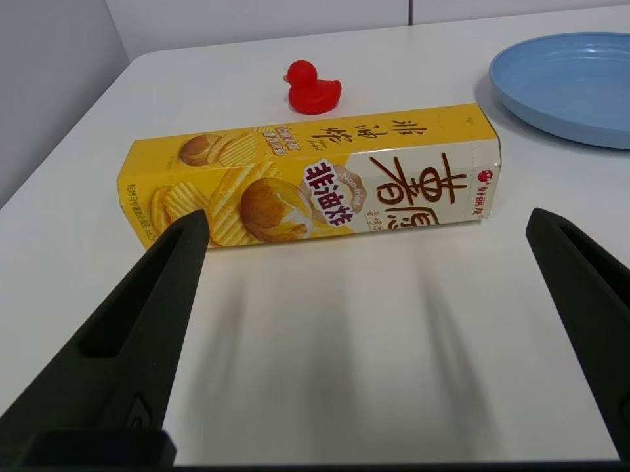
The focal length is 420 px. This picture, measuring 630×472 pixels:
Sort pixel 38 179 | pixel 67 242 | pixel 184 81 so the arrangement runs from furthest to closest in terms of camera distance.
pixel 184 81 → pixel 38 179 → pixel 67 242

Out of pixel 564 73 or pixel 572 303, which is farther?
pixel 564 73

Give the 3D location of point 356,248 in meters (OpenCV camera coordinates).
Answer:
(0.026, 0.007, 0.258)

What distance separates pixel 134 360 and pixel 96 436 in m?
0.019

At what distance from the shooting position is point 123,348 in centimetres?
7.6

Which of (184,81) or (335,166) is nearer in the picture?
(335,166)

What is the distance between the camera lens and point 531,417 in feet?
0.553

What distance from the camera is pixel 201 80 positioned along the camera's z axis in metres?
0.496

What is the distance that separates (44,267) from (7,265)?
2.9 centimetres

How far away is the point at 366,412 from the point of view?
181 mm

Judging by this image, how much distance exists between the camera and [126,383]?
2.89 inches

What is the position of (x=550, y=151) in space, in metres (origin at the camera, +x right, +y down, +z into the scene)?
(0.179, -0.065, 0.310)

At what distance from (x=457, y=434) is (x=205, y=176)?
175mm

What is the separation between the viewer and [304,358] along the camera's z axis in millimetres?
205

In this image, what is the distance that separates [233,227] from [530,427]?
181 millimetres

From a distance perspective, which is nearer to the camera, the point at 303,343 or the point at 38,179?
the point at 303,343

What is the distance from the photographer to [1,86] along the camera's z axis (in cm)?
36.6

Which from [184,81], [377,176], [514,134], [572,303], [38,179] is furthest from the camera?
[184,81]

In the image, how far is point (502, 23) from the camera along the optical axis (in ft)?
1.758

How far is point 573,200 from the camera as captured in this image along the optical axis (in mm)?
265

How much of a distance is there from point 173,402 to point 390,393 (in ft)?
0.326

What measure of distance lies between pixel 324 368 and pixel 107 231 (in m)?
0.192

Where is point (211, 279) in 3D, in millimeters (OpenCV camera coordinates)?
(-61, 26, 254)
